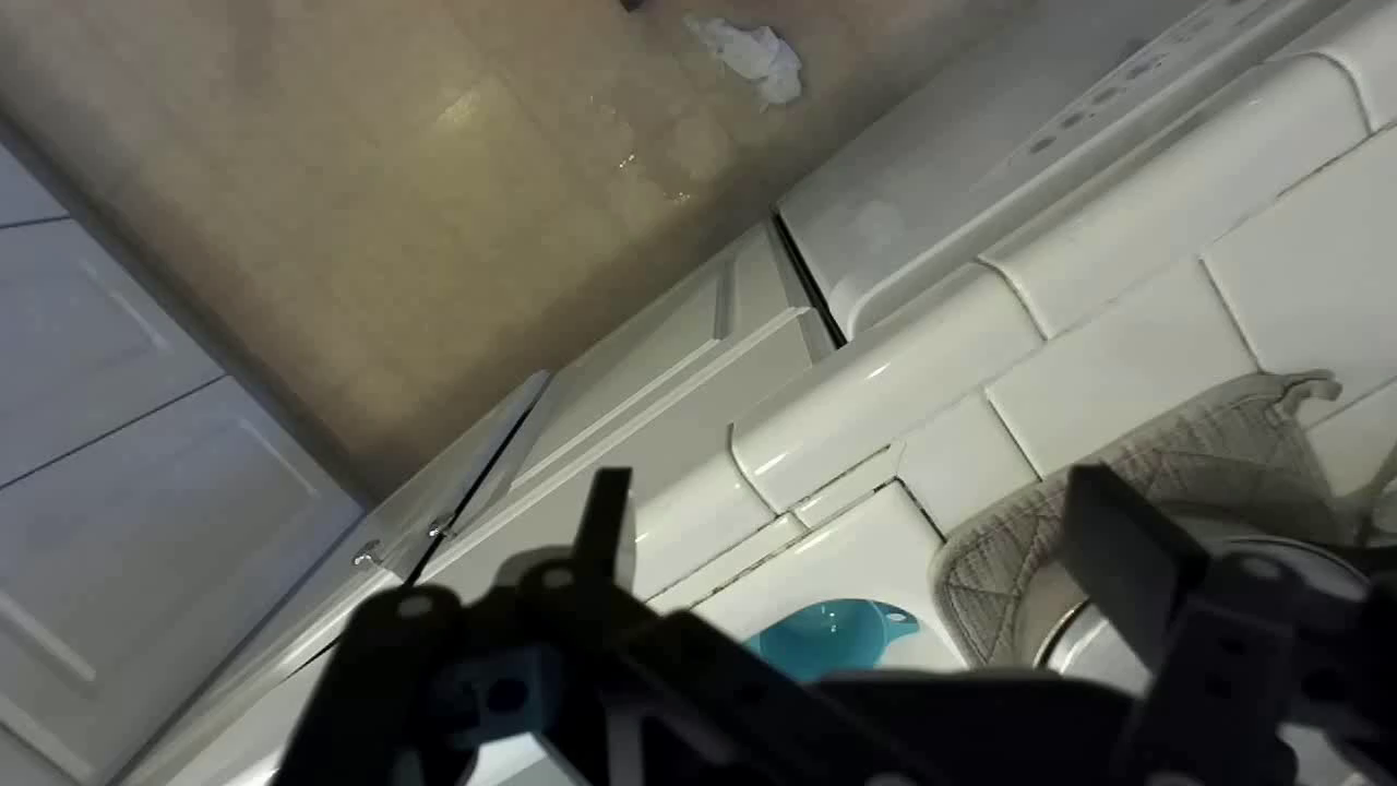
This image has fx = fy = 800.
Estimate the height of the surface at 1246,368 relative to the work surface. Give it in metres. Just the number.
0.000

